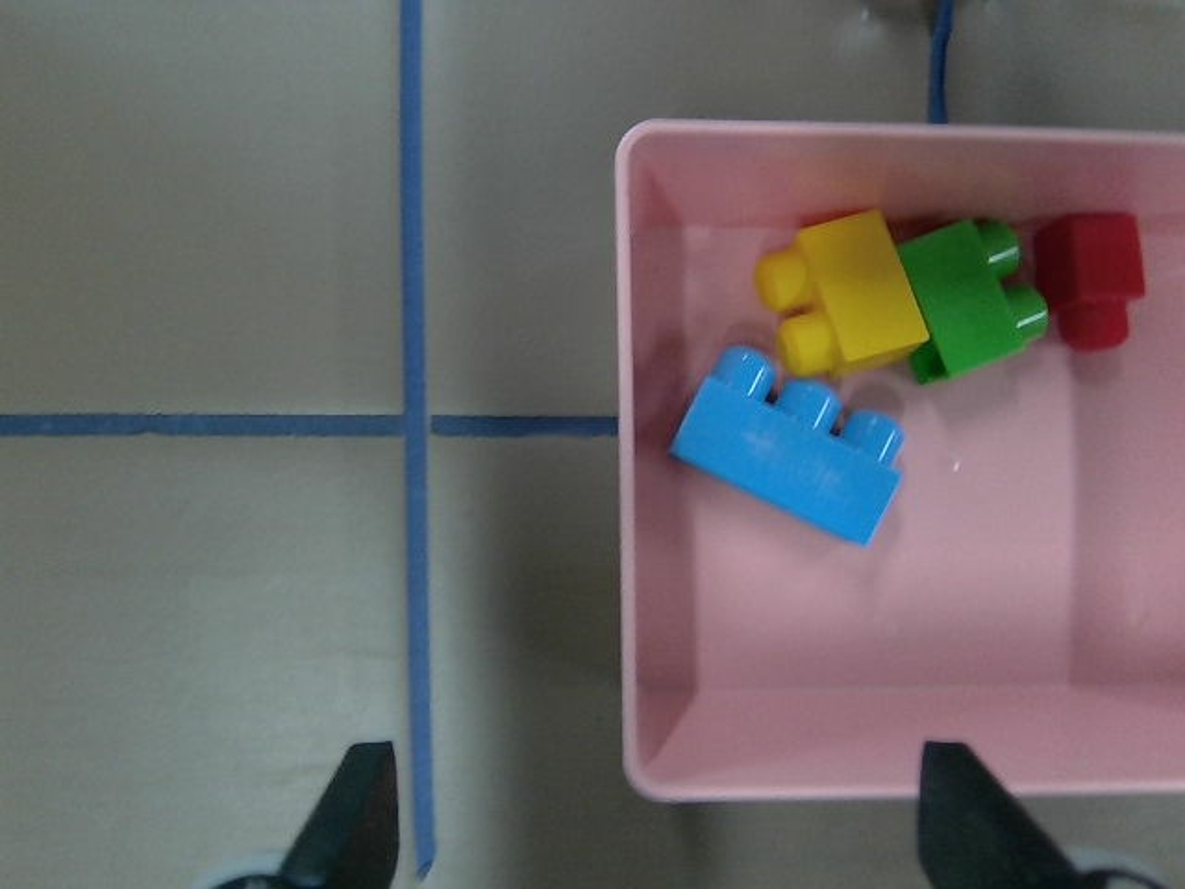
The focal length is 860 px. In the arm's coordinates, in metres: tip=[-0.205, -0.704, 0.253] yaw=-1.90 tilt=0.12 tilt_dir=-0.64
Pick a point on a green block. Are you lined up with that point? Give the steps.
Green block: pixel (982, 323)
Where the gripper would land: (618, 613)
Error right in the image ≈ 0.158 m
Error up in the image ≈ 0.110 m
Image right, in the arm's axes = (cos(yaw), sin(yaw)) = (cos(-1.90), sin(-1.90)) = (-0.323, -0.946)
Image up, in the arm's axes = (-sin(yaw), cos(yaw)) = (0.946, -0.323)
Move = error right × image right + error up × image up = 0.158 × (-0.323, -0.946) + 0.110 × (0.946, -0.323) = (0.053, -0.185) m
Target = tip + move = (-0.205, -0.704) + (0.053, -0.185) = (-0.152, -0.889) m
Distance to move = √(0.053² + (-0.185)²) = 0.192 m
Lined up (within 0.02 m)? 0.192 ≥ 0.02, so no
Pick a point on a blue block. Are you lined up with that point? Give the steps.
Blue block: pixel (780, 452)
Where the gripper would land: (618, 613)
Error right in the image ≈ 0.073 m
Error up in the image ≈ 0.057 m
Image right, in the arm's axes = (cos(yaw), sin(yaw)) = (cos(-1.90), sin(-1.90)) = (-0.323, -0.946)
Image up, in the arm's axes = (-sin(yaw), cos(yaw)) = (0.946, -0.323)
Move = error right × image right + error up × image up = 0.073 × (-0.323, -0.946) + 0.057 × (0.946, -0.323) = (0.030, -0.087) m
Target = tip + move = (-0.205, -0.704) + (0.030, -0.087) = (-0.175, -0.791) m
Distance to move = √(0.030² + (-0.087)²) = 0.092 m
Lined up (within 0.02 m)? 0.092 ≥ 0.02, so no
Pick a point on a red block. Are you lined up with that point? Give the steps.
Red block: pixel (1087, 260)
Where the gripper would land: (618, 613)
Error right in the image ≈ 0.205 m
Error up in the image ≈ 0.138 m
Image right, in the arm's axes = (cos(yaw), sin(yaw)) = (cos(-1.90), sin(-1.90)) = (-0.323, -0.946)
Image up, in the arm's axes = (-sin(yaw), cos(yaw)) = (0.946, -0.323)
Move = error right × image right + error up × image up = 0.205 × (-0.323, -0.946) + 0.138 × (0.946, -0.323) = (0.064, -0.239) m
Target = tip + move = (-0.205, -0.704) + (0.064, -0.239) = (-0.141, -0.943) m
Distance to move = √(0.064² + (-0.239)²) = 0.247 m
Lined up (within 0.02 m)? 0.247 ≥ 0.02, so no
